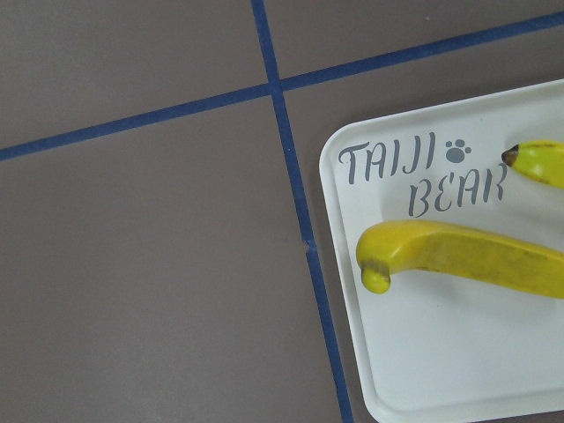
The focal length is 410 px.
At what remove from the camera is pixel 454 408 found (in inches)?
13.98

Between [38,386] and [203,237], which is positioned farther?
[38,386]

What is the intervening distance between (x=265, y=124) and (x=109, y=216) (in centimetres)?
16.1

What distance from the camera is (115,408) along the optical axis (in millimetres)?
390

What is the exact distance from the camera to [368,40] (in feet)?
1.075

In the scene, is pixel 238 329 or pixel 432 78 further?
pixel 238 329

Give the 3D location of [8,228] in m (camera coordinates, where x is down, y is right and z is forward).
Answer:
(0.014, -0.253, 0.377)

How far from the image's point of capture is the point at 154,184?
0.359 metres

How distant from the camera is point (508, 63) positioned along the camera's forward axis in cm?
32.0

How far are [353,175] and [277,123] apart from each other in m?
0.077

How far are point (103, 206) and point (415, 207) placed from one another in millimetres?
271

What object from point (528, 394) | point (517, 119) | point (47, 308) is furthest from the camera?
point (47, 308)

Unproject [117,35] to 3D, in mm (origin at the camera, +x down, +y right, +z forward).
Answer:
(-150, -139, 345)

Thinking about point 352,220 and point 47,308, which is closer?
point 352,220

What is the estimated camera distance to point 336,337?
361 mm

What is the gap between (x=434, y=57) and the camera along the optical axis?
32.5cm

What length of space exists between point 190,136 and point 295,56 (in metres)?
0.110

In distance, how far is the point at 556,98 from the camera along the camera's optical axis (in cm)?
31.9

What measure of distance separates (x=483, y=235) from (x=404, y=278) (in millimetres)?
72

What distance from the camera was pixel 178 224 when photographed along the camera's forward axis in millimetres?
361

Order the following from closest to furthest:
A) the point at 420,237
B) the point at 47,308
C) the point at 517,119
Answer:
the point at 420,237, the point at 517,119, the point at 47,308

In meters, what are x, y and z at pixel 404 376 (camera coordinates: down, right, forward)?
(0.142, 0.106, 0.357)

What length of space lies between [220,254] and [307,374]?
13.3cm
